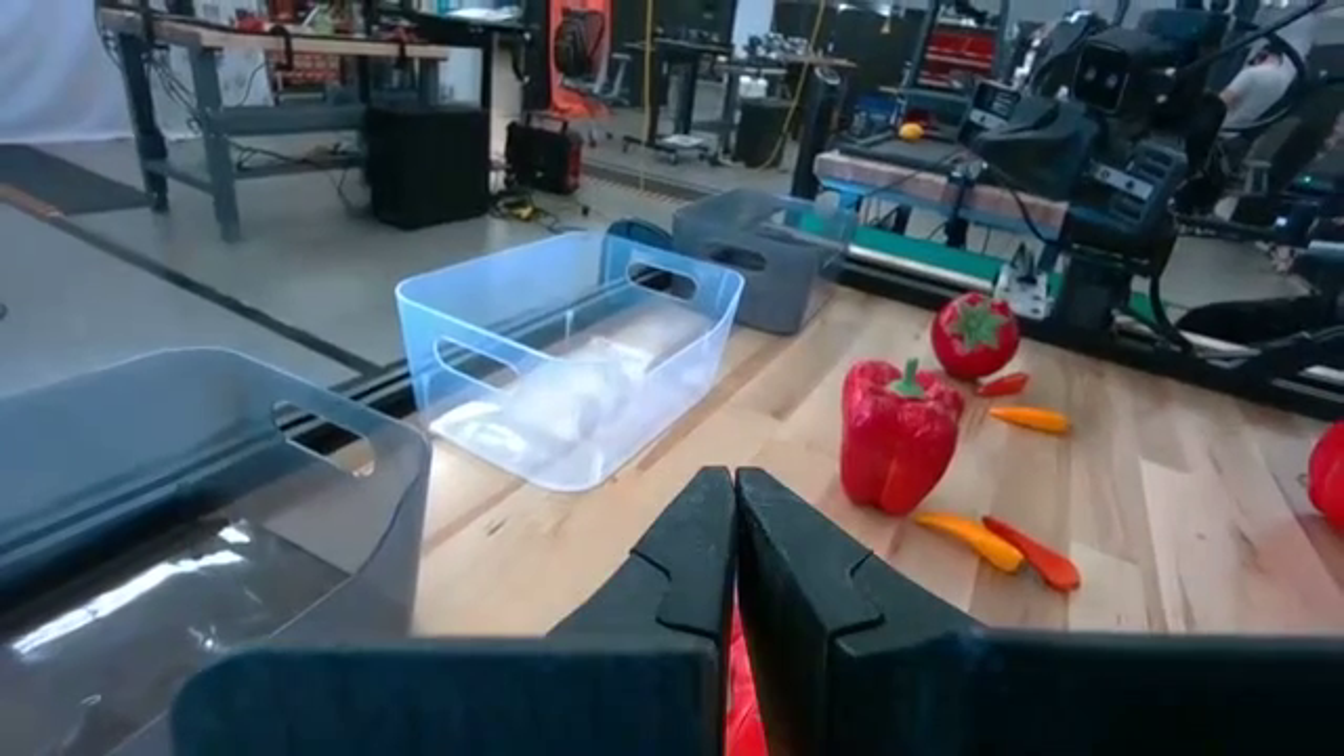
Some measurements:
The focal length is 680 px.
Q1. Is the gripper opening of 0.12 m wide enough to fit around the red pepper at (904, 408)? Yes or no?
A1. Yes.

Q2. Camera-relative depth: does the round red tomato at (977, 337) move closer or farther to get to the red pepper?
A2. closer

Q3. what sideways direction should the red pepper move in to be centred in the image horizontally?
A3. left

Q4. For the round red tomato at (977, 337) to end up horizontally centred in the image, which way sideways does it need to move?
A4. left

